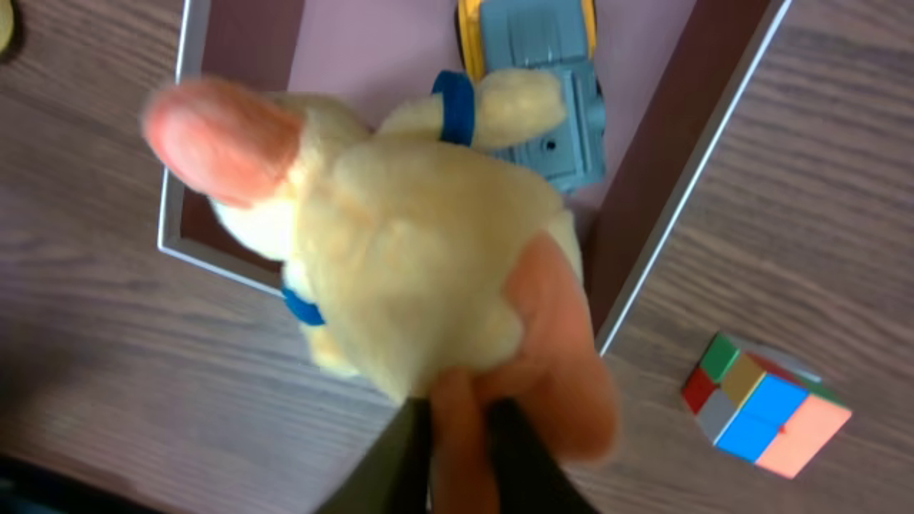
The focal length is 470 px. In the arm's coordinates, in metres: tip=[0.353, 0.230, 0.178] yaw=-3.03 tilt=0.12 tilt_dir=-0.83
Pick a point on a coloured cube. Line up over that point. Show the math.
Coloured cube: pixel (766, 409)
Where the gripper would land: (451, 425)
Offset right in the image ≈ 0.151 m
Offset up in the image ≈ -0.086 m (measured parallel to the ground, though from here the point appears above the landing spot)
Image right, in the arm's axes = (cos(yaw), sin(yaw)) = (cos(-3.03), sin(-3.03)) = (-0.994, -0.111)
Image up, in the arm's axes = (-sin(yaw), cos(yaw)) = (0.111, -0.994)
Move = offset right · image right + offset up · image up = 0.151 · (-0.994, -0.111) + (-0.086) · (0.111, -0.994) = (-0.160, 0.069) m
Goal = tip + move = (0.353, 0.230) + (-0.160, 0.069) = (0.193, 0.299) m
Length of the move = √((-0.160)² + 0.069²) = 0.174 m
Lined up before the move (within 0.02 m)? 0.174 ≥ 0.02, so no
